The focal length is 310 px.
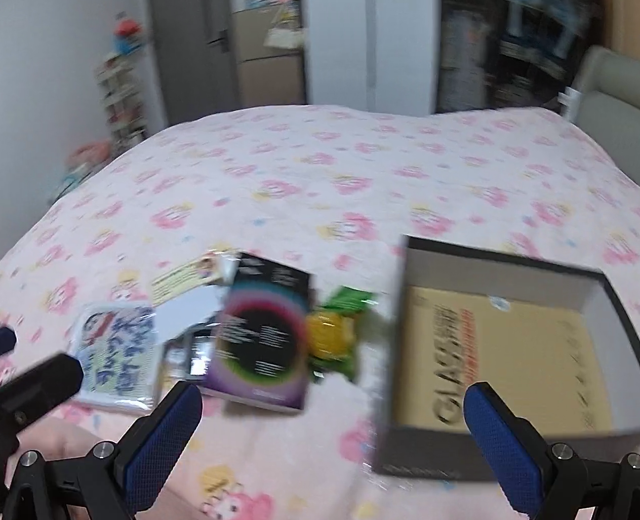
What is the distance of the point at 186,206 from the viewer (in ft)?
1.996

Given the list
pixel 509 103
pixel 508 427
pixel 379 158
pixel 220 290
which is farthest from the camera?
pixel 509 103

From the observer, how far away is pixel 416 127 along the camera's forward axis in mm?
984

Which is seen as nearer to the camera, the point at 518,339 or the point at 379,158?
the point at 518,339

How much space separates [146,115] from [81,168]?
0.983m

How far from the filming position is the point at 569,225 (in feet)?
1.573

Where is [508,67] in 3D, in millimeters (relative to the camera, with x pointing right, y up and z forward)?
(1118, 1222, 1388)

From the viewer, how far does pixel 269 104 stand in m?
1.960

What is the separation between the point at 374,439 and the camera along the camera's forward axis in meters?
0.257

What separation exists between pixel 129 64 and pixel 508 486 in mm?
2943

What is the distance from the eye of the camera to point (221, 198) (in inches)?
24.24

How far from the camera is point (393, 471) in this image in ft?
0.736

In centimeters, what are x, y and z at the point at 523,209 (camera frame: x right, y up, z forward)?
(42.6, 11.8, 55.3)

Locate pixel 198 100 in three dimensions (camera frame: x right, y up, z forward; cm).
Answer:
(-107.6, 144.1, 237.9)

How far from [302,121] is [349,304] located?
877 millimetres

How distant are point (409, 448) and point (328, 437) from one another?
4.11 inches

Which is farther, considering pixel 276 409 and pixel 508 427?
pixel 276 409

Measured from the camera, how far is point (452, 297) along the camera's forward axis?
1.206ft

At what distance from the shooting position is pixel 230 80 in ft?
7.305

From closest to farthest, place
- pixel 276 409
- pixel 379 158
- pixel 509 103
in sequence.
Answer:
pixel 276 409 < pixel 379 158 < pixel 509 103

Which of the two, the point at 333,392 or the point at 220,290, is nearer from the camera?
the point at 333,392

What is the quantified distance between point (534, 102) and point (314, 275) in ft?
6.575

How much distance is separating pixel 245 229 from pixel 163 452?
0.485 m
